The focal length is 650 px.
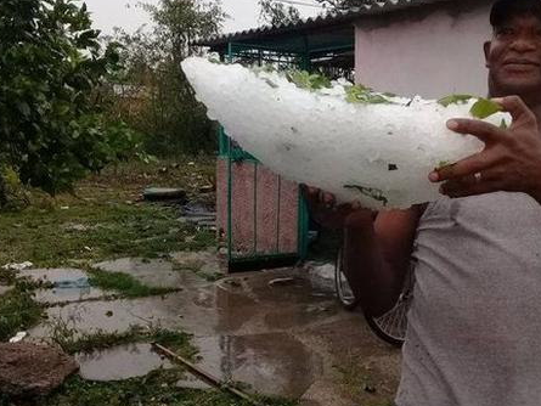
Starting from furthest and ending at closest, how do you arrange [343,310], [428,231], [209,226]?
[209,226] > [343,310] > [428,231]

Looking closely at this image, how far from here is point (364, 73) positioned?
256 inches

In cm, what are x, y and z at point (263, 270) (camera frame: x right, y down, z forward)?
(-9, 81, 782)

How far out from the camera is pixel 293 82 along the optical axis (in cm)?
132

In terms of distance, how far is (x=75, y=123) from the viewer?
10.0ft

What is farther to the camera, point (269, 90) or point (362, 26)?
point (362, 26)

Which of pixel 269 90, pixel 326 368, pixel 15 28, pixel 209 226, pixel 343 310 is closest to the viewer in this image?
pixel 269 90

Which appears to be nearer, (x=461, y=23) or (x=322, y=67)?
(x=461, y=23)

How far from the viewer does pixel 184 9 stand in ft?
59.9

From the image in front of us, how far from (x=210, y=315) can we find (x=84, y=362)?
4.82 feet

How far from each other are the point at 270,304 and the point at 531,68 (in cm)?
529

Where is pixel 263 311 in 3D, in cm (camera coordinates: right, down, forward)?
(-7, 106, 633)

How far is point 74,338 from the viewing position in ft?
18.0

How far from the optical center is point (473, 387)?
149 cm

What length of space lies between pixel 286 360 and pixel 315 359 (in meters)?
0.23

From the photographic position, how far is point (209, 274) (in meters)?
7.74

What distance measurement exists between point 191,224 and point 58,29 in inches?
315

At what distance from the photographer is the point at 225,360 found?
508cm

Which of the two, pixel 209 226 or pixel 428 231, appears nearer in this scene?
pixel 428 231

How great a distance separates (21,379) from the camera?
4.33 meters

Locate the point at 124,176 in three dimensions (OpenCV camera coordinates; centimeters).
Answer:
(-375, -67, 1712)

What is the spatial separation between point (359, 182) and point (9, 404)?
3.73m

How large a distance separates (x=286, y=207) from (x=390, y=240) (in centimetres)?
627
